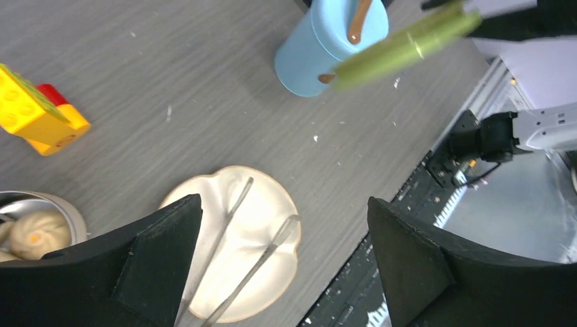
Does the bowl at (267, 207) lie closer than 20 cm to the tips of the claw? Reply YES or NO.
NO
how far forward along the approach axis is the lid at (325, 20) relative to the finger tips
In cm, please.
28.2 cm more.
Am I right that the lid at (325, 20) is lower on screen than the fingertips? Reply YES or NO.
NO.
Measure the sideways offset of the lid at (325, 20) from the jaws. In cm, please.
About 4.8 cm to the right, I think.
